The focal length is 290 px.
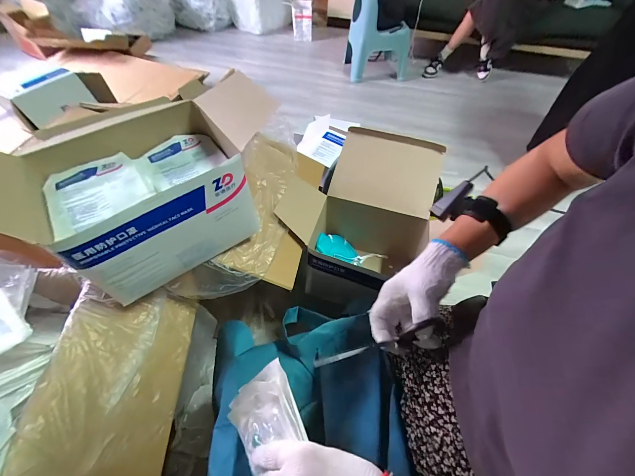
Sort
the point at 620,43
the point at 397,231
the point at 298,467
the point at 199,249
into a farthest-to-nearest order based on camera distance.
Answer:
the point at 620,43
the point at 397,231
the point at 199,249
the point at 298,467

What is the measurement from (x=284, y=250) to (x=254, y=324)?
0.534 metres

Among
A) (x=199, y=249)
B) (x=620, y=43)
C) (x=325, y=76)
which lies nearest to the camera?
(x=199, y=249)

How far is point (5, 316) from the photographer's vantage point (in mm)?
421

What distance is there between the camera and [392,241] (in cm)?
82.5

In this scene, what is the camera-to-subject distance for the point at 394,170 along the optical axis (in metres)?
0.806

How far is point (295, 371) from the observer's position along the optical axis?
17.66 inches

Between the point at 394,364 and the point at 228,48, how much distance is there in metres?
2.769

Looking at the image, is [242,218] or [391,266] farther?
[391,266]

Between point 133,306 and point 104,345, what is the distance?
7.2 centimetres

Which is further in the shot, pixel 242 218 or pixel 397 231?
pixel 397 231

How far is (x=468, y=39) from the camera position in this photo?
2247 millimetres

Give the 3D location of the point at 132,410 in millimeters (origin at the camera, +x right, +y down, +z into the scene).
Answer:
(-288, 269, 445)

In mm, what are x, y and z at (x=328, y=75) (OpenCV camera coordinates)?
(91, -1353, 2381)

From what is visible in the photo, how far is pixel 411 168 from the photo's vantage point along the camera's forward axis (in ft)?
2.616

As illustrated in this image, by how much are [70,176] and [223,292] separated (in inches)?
11.97

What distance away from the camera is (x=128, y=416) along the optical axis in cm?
43.8

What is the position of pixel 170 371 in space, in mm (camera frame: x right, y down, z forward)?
(-266, 242, 515)

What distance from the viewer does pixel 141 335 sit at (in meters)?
0.489

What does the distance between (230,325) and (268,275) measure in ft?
0.457

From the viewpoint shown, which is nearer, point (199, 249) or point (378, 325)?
point (378, 325)

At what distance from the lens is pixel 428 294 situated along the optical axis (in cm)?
37.3

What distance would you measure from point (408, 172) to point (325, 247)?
12.40 inches
